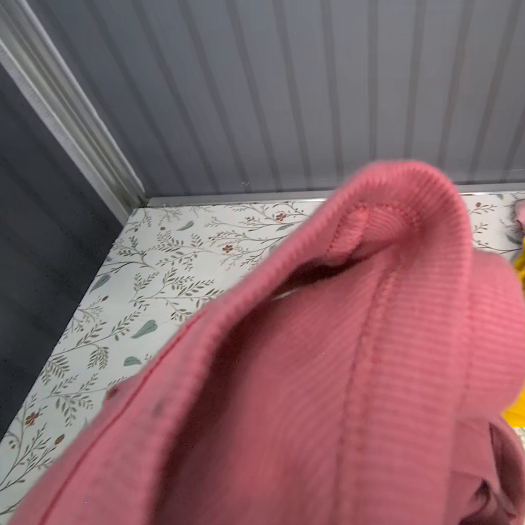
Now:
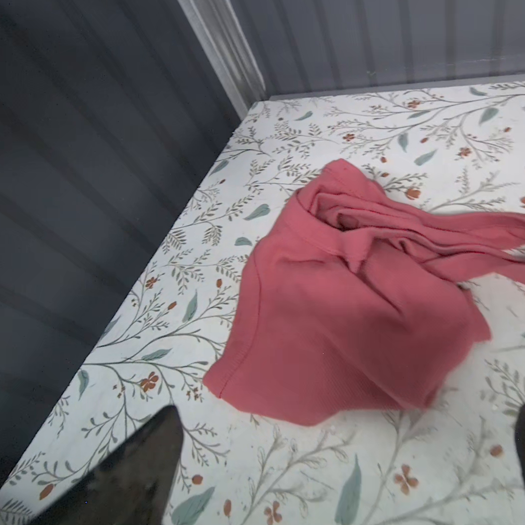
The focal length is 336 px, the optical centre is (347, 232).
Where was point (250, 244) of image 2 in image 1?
[140, 363]
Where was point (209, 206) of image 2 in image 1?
[92, 326]
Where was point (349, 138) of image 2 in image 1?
[228, 249]
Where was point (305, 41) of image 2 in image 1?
[183, 158]
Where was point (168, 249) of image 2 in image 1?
[50, 378]
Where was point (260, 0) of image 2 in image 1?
[137, 127]
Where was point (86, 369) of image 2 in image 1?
out of view
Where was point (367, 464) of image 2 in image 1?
out of view
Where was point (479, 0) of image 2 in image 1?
[323, 143]
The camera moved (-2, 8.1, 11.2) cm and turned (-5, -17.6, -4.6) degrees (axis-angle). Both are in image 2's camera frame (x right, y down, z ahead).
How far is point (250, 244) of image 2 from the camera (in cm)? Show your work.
Same point in image 1: (140, 363)
Lens distortion: small, but non-square pixels can throw off triangulation
Depth ≈ 35.6 cm
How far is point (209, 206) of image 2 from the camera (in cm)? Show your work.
Same point in image 1: (92, 326)
Lens distortion: small, but non-square pixels can throw off triangulation
Depth ≈ 41.0 cm
